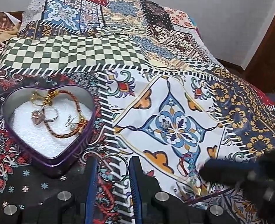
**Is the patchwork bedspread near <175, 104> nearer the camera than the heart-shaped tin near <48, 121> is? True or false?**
false

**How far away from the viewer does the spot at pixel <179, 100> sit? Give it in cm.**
about 27.7cm

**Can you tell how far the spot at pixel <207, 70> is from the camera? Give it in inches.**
about 17.2in

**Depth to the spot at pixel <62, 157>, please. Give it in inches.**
about 5.4in

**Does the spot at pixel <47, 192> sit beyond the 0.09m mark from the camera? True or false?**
true

